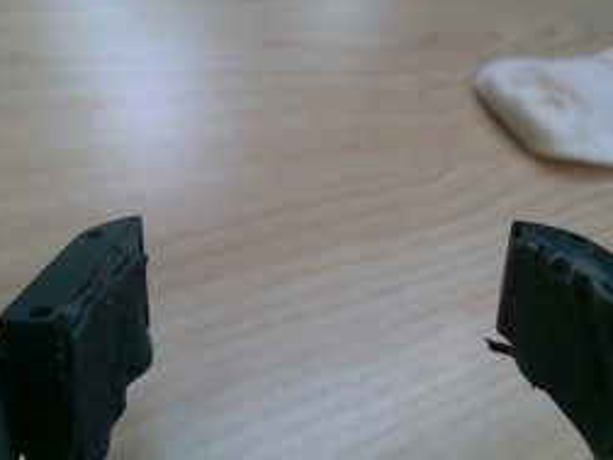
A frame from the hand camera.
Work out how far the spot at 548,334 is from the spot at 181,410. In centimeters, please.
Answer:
Approximately 7.9 centimeters
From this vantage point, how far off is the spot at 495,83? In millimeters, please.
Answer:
Approximately 247 millimeters
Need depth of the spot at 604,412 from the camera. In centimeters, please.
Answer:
Approximately 7.6 centimeters
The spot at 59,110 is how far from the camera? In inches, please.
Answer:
Approximately 6.9 inches
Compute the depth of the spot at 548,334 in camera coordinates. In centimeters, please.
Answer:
Approximately 8.9 centimeters
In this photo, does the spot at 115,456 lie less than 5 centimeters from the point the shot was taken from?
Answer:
No
